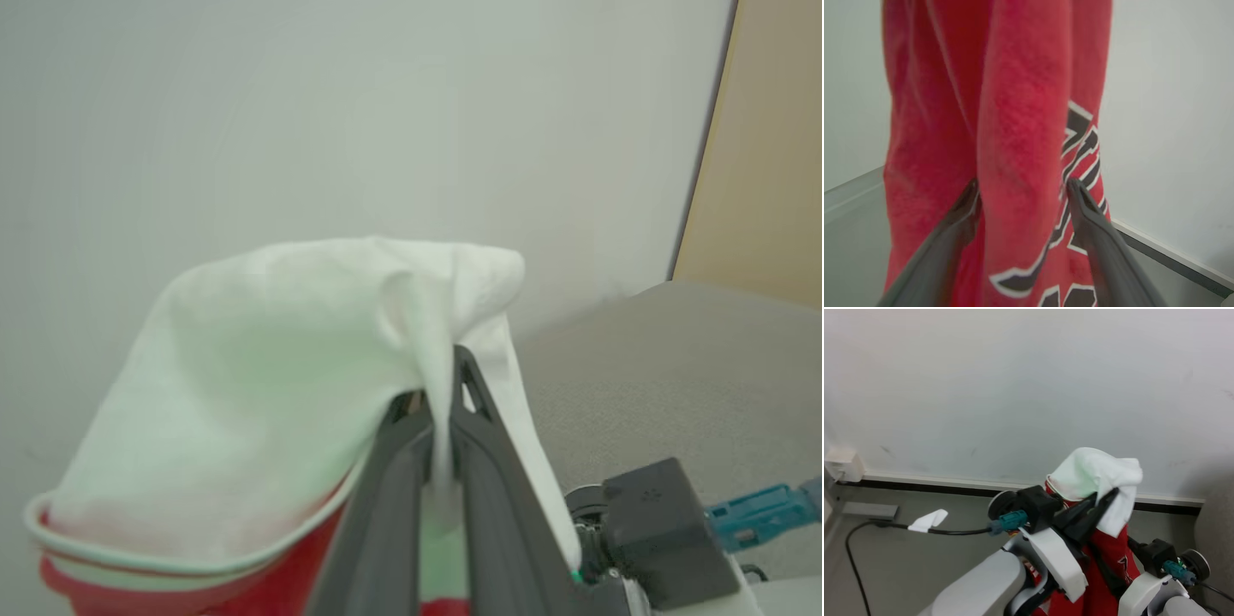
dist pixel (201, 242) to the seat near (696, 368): 789 millimetres
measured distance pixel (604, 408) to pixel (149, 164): 652 millimetres
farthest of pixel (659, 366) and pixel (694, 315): pixel (694, 315)
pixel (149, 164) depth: 446 millimetres
